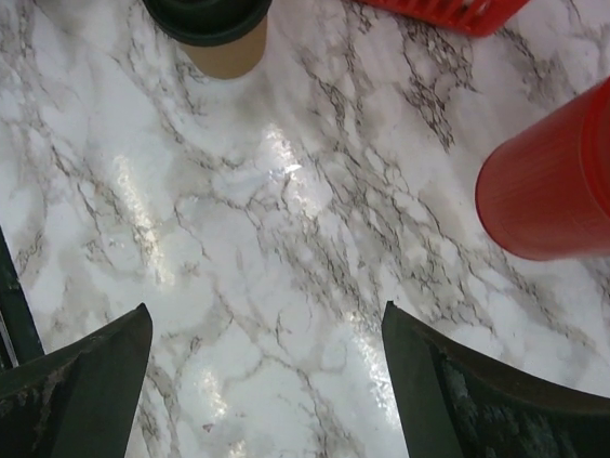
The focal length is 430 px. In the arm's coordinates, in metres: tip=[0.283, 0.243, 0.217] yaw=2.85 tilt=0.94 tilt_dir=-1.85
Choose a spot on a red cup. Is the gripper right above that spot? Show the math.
Red cup: pixel (551, 192)
Going straight down, the gripper lands at: (280, 302)
Gap right in the image ≈ 0.164 m
Gap up in the image ≈ 0.066 m
Image right, in the arm's axes = (cos(yaw), sin(yaw)) = (cos(2.85), sin(2.85)) = (-0.958, 0.287)
Image up, in the arm's axes = (-sin(yaw), cos(yaw)) = (-0.287, -0.958)
Move = gap right × image right + gap up × image up = 0.164 × (-0.958, 0.287) + 0.066 × (-0.287, -0.958) = (-0.176, -0.016) m
Target = tip + move = (0.283, 0.243) + (-0.176, -0.016) = (0.107, 0.227) m
Distance to move = √((-0.176)² + (-0.016)²) = 0.177 m
Lined up (within 0.02 m)? 0.177 ≥ 0.02, so no
